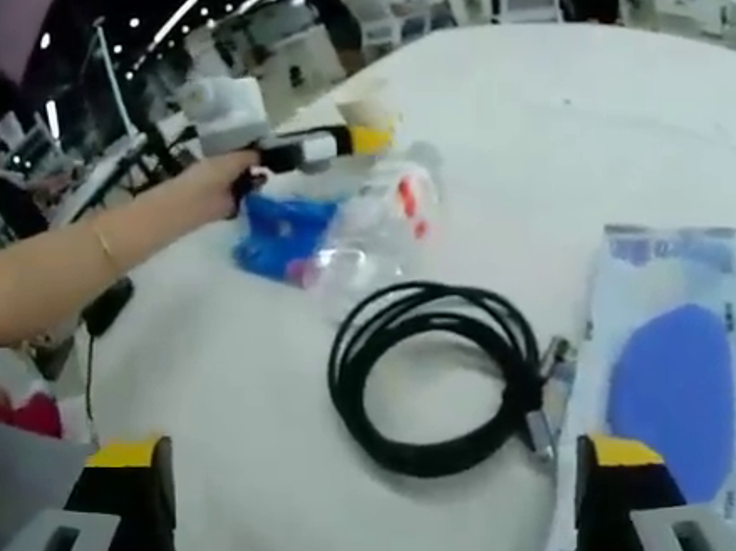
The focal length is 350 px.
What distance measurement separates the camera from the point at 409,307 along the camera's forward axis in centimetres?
21.8

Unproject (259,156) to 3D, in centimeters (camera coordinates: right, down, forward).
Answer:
(-9.8, -10.8, 29.7)

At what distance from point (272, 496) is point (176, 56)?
18.576 ft

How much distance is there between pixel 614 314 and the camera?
0.514ft

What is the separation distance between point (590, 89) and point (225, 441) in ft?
1.78

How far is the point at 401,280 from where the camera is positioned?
24.4 cm

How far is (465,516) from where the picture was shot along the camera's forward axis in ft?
0.43

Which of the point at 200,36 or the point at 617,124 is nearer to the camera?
the point at 617,124

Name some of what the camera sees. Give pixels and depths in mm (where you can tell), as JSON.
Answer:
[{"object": "blue-and-clear wrappers", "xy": [331, 226]}, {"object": "blue insert", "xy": [683, 394]}, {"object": "coiled black cable", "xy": [435, 377]}, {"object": "cup", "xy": [368, 106], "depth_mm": 324}]

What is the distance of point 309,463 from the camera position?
0.578 ft

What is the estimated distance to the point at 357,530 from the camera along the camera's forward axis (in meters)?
0.14

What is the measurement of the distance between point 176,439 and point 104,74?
0.62m

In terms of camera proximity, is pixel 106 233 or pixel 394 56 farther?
pixel 394 56

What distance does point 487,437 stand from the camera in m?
0.14

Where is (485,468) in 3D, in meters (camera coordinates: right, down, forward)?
(0.055, 0.090, 0.143)

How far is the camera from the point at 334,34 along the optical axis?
9.597 feet

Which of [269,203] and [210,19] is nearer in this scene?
[269,203]

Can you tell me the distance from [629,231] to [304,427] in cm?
23.3
